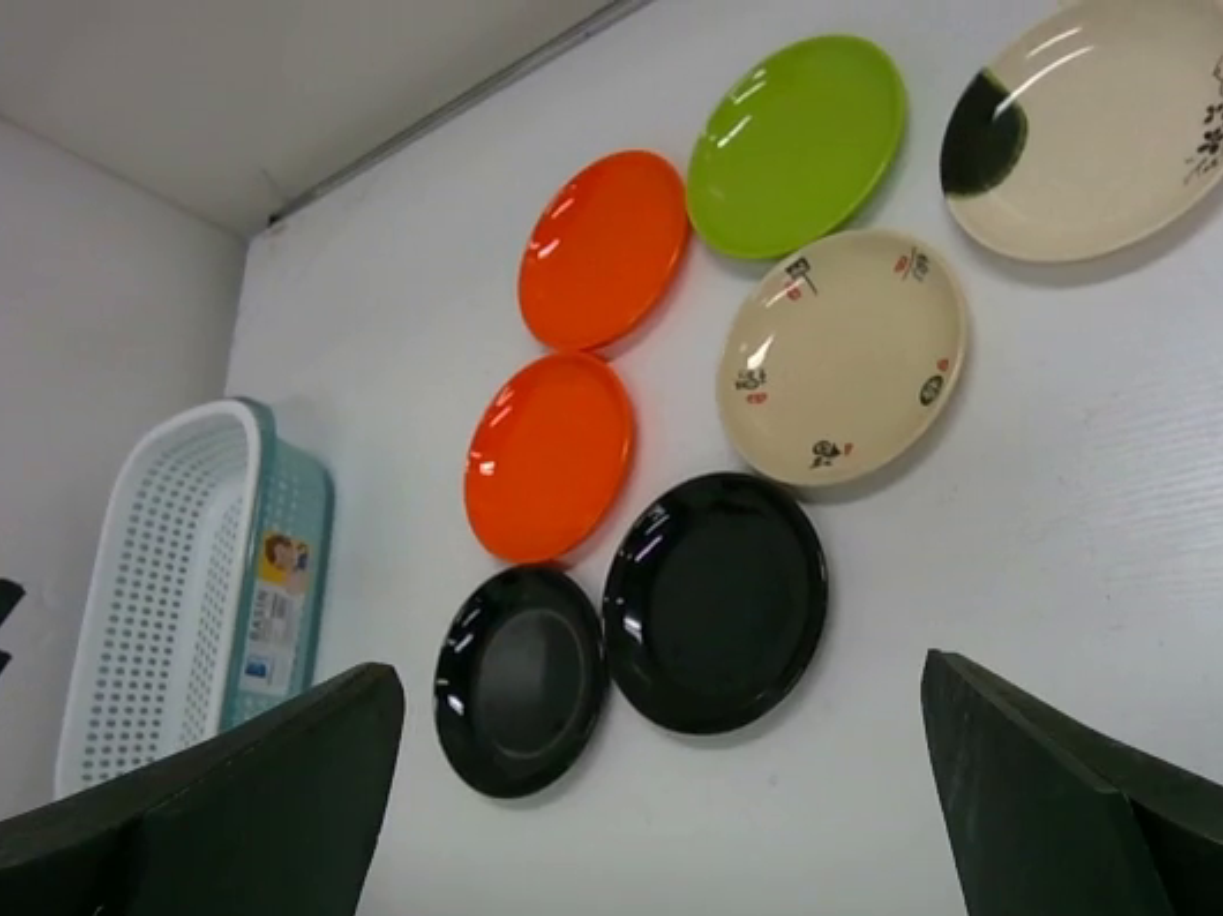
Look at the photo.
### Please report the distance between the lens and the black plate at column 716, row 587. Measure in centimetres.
roughly 51.9 cm

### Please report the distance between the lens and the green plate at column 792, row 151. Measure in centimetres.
roughly 56.2 cm

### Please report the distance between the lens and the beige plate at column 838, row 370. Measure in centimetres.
roughly 51.2 cm

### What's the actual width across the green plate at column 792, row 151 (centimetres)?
roughly 14.9 cm

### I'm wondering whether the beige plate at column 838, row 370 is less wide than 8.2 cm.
no

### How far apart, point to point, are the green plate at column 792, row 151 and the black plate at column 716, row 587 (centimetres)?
roughly 27.6 cm

